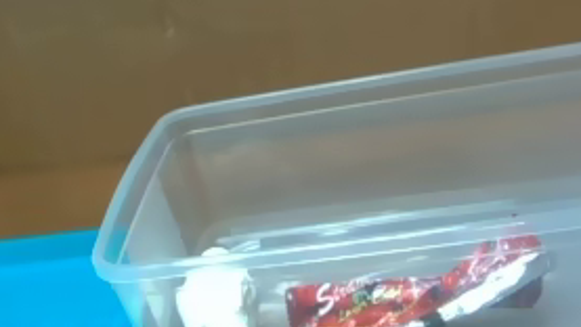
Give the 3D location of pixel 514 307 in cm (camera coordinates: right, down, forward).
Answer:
(9.4, 6.0, 29.4)

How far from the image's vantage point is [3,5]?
1.950 ft

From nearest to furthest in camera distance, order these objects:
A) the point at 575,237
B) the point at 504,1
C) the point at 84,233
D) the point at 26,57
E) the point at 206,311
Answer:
the point at 575,237 → the point at 206,311 → the point at 84,233 → the point at 504,1 → the point at 26,57

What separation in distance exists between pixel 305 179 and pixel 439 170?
8.8cm

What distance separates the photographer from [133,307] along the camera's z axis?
29.4 centimetres

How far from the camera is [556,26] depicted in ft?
1.90

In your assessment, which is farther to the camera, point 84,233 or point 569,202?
point 84,233

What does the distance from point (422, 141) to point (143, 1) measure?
0.28 meters

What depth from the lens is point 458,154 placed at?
1.475 feet

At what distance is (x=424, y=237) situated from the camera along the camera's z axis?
0.27m

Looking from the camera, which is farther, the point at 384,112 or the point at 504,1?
the point at 504,1

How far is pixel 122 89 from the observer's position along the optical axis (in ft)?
2.05

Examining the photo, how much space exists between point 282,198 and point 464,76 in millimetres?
142

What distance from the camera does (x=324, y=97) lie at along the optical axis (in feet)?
1.42

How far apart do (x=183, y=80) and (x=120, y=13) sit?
81 millimetres

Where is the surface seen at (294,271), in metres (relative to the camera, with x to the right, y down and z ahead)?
(0.001, 0.044, 0.278)

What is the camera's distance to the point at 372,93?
1.420ft

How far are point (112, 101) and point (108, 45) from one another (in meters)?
0.06

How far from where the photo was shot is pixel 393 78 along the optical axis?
1.410ft

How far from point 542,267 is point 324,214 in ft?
0.69

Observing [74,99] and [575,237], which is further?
[74,99]

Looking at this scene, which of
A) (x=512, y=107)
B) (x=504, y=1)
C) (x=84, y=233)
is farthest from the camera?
(x=504, y=1)

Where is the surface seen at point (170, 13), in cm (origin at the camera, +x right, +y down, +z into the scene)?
(-10.5, -13.1, 58.9)
